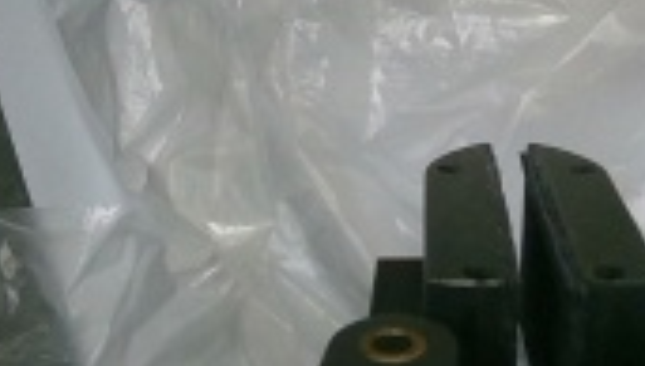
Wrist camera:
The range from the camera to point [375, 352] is 70 millimetres.
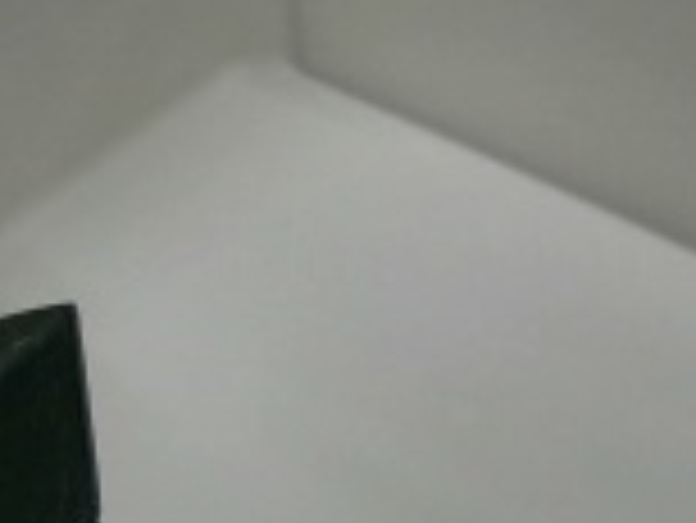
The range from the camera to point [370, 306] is 249 millimetres.
